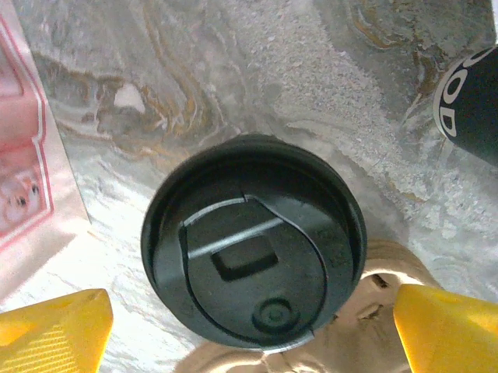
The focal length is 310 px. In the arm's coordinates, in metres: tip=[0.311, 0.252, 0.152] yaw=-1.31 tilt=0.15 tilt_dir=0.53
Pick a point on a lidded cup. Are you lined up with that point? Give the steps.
Lidded cup: pixel (253, 260)
Going straight down, the gripper lands at: (254, 279)
Gap right in the picture ≈ 0.000 m
Gap up in the picture ≈ 0.007 m
Picture right, in the arm's axes = (cos(yaw), sin(yaw)) = (cos(-1.31), sin(-1.31)) = (0.258, -0.966)
Picture up, in the arm's axes = (-sin(yaw), cos(yaw)) = (0.966, 0.258)
Move = gap right × picture right + gap up × picture up = 0.000 × (0.258, -0.966) + 0.007 × (0.966, 0.258) = (0.007, 0.002) m
Goal = tip + move = (0.311, 0.252) + (0.007, 0.002) = (0.318, 0.254) m
Distance to move = √(0.007² + 0.002²) = 0.007 m
Lined up (within 0.02 m)? 0.007 < 0.02, so yes
